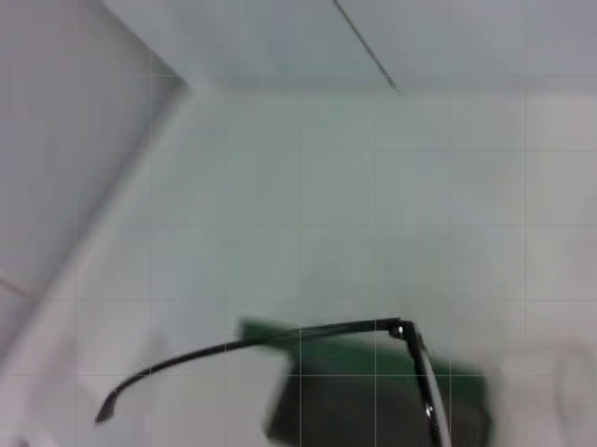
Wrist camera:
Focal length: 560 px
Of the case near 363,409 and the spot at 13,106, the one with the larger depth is the spot at 13,106.
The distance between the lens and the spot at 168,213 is 718 millimetres.
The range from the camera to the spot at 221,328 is 544 millimetres.
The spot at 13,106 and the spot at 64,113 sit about 60 millimetres from each other.
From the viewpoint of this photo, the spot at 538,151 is 426 millimetres away.
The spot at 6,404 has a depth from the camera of 700 millimetres.
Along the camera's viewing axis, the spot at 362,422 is 394 millimetres out.
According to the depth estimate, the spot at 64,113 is 711 millimetres from the camera.
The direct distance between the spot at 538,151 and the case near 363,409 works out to 230 millimetres.
